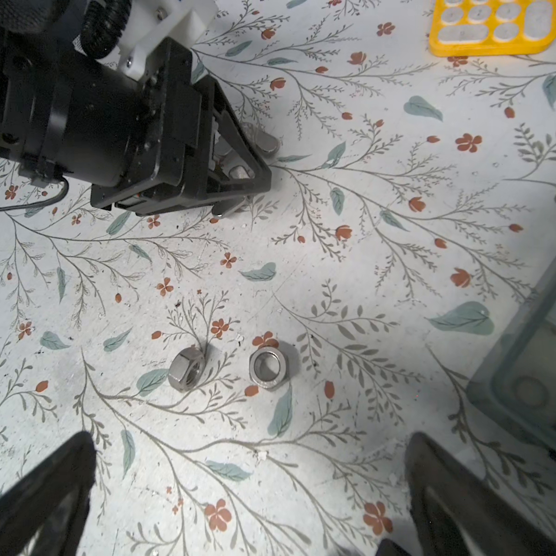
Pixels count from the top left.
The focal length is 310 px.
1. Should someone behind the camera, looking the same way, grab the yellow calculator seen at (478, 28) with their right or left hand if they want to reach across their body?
left
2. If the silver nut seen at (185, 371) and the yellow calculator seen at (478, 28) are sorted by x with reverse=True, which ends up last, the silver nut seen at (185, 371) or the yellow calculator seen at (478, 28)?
the silver nut
